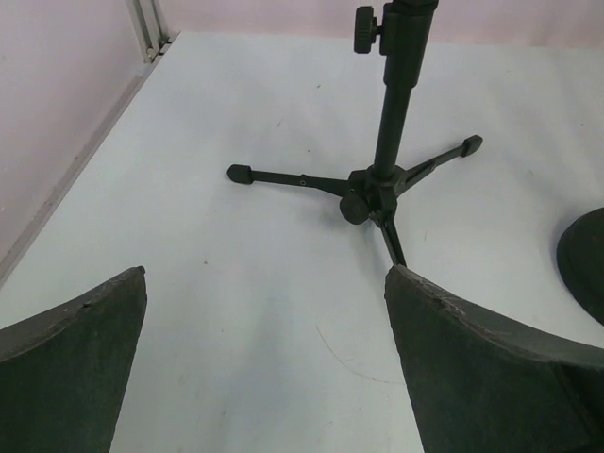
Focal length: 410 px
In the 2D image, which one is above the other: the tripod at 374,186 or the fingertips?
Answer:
The tripod at 374,186.
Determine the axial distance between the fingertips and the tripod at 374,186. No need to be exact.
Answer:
5 in.
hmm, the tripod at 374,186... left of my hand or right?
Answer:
Right.
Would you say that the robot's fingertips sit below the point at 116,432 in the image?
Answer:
No.
